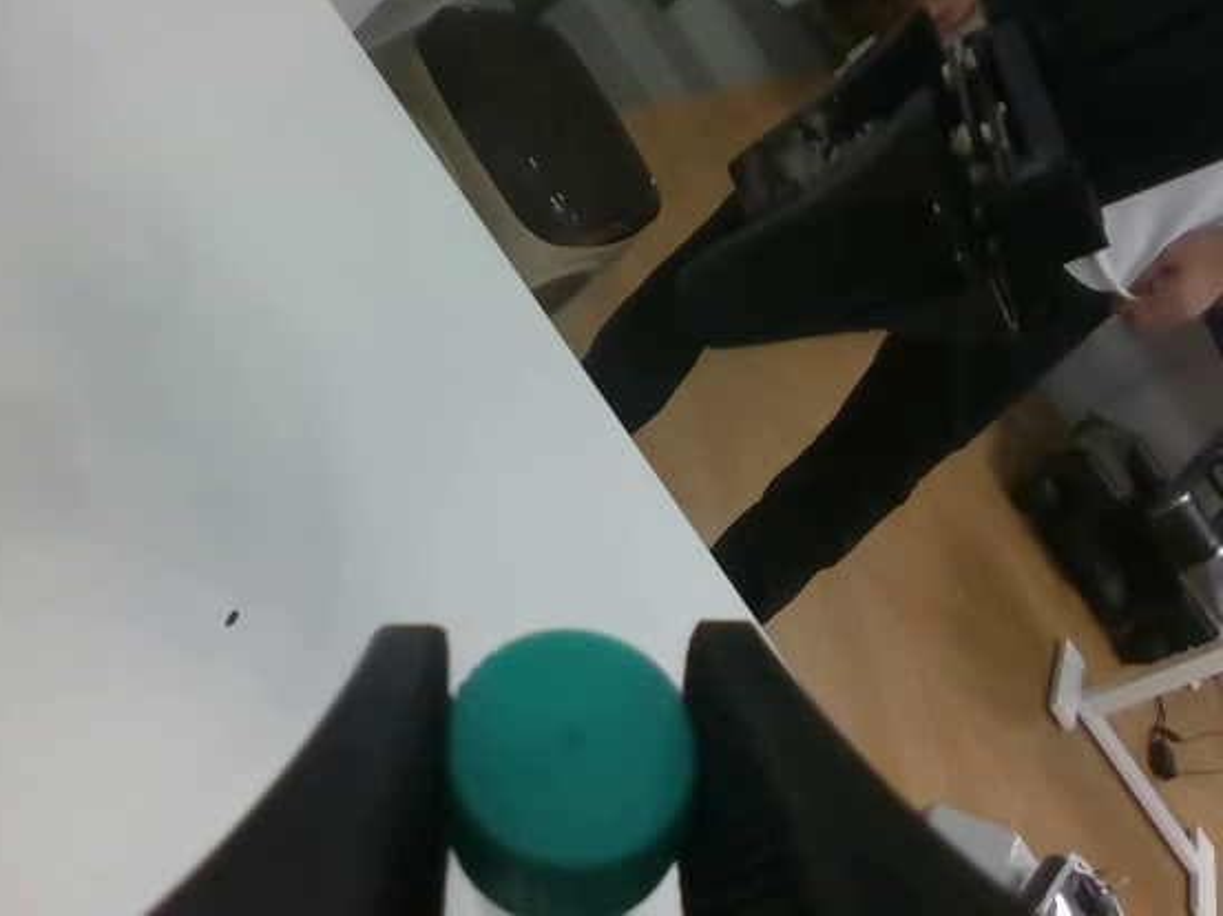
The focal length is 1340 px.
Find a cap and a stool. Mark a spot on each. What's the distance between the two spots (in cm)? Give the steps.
Cap: at (571, 757), depth ≈ 10.6 cm
Stool: at (536, 129), depth ≈ 140.3 cm
Gap across the image ≈ 30.4 cm
Depth gap = 140.3 - 10.6 = 129.7 cm
Total distance = sqrt(gap across the image^2 + depth gap^2) = sqrt(30.4^2 + 129.7^2) = 133.2 cm
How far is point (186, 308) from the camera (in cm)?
51.9
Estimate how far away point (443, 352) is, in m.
0.625
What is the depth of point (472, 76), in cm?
136.6
